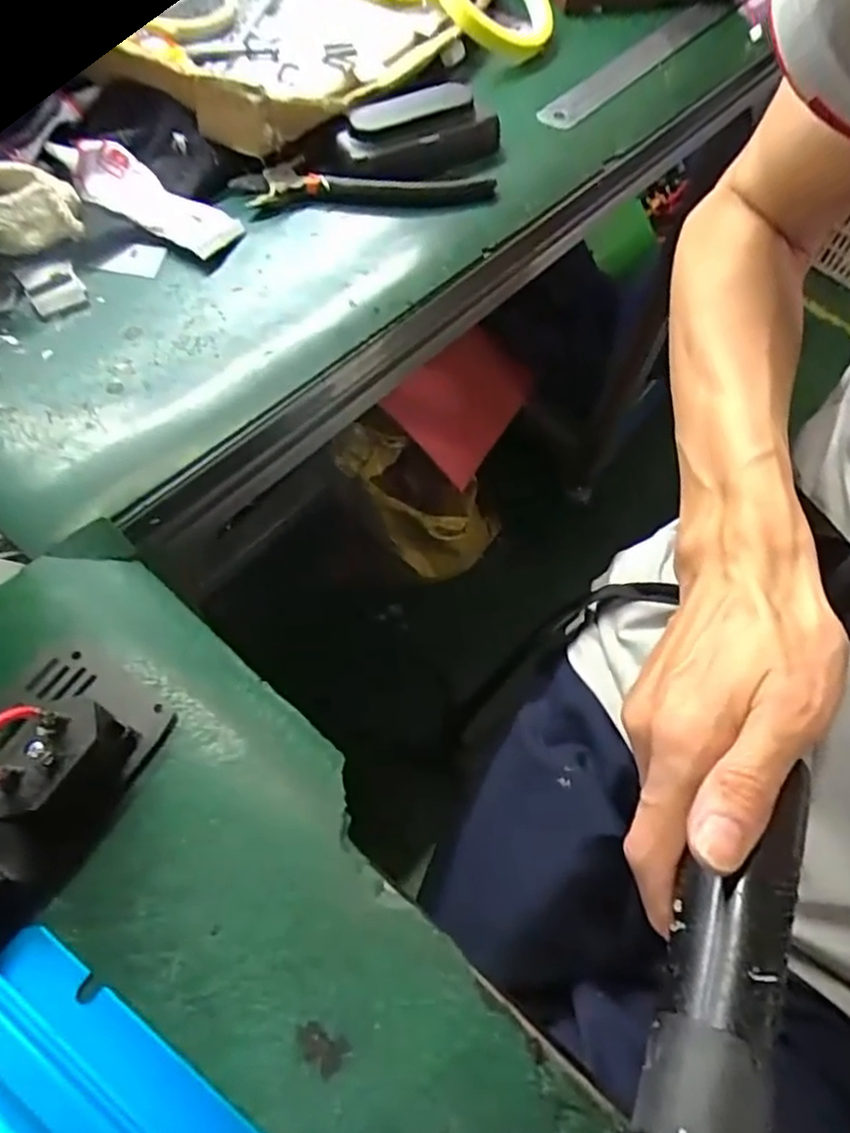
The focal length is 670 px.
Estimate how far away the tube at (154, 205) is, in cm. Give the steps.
Endpoints: (52, 143), (221, 251)
True size ≈ 10.8 cm
Size in the image = √((221 − 52)² + (251 − 143)²) = 201 px
Distance = focal length × true size ÷ size in the image = 670 × 10.8 ÷ 201 = 36.0 cm
